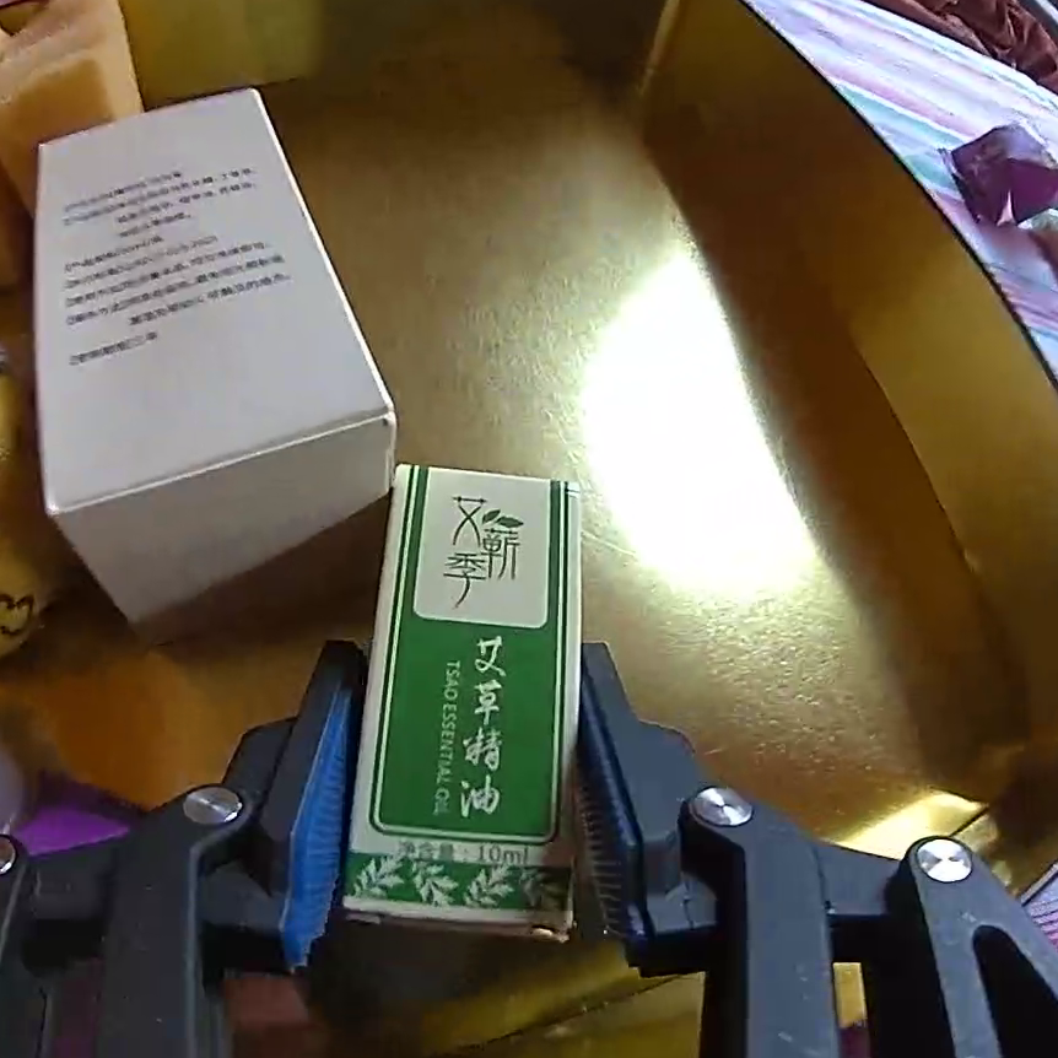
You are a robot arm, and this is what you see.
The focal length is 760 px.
Question: Find the white carton at (200,354) in the image. Is the green oil box at (467,685) to the right or left of it?
Answer: right

Question: Can you tell me if the gold tin at (911,244) is right or left of the green oil box at (467,685) in this shot?
Answer: right

Question: Which way in the image, up or down, should the robot move the gold tin at (911,244) to put it at the green oil box at (467,685)?
Answer: down

Question: To bring the green oil box at (467,685) over to the white carton at (200,354), does the robot need to move it down or up in the image?
Answer: up

Question: would the green oil box at (467,685) travel farther from the camera or closer to it on its way to the gold tin at (911,244)?
Answer: farther

Question: Fingers open to 6 centimeters. Is the green oil box at (467,685) too wide for them?
Answer: no

Question: Moving the gold tin at (911,244) so it sits at the white carton at (200,354): farther from the camera, or closer to the camera?
Answer: closer

